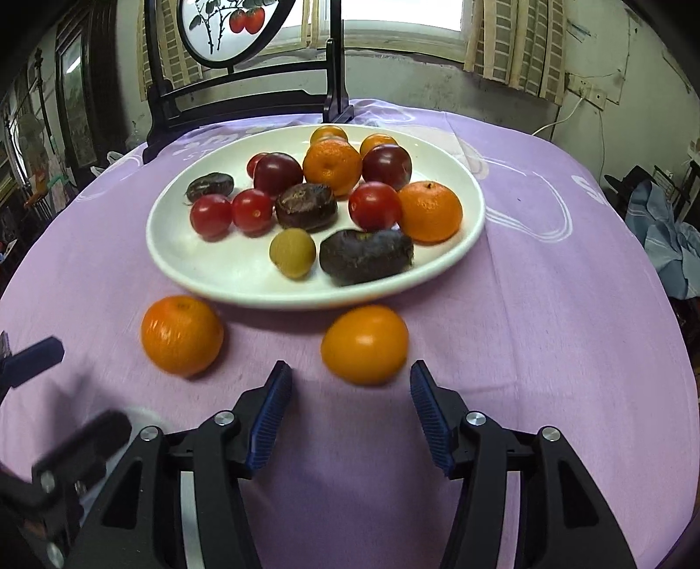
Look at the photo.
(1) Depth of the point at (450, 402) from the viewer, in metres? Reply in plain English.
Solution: 0.086 m, roughly.
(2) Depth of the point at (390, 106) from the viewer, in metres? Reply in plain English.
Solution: 0.384 m, roughly.
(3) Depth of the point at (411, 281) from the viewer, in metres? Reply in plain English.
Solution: 0.115 m, roughly.
